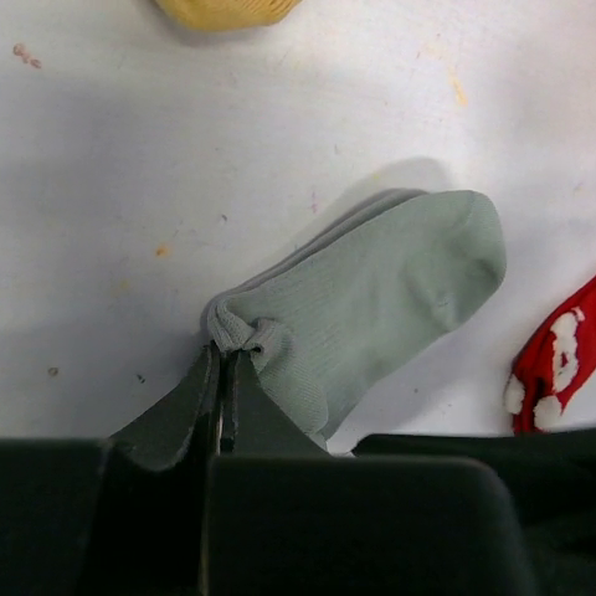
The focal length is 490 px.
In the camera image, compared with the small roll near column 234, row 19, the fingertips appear lower.
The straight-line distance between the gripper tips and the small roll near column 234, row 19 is 9.1 cm.
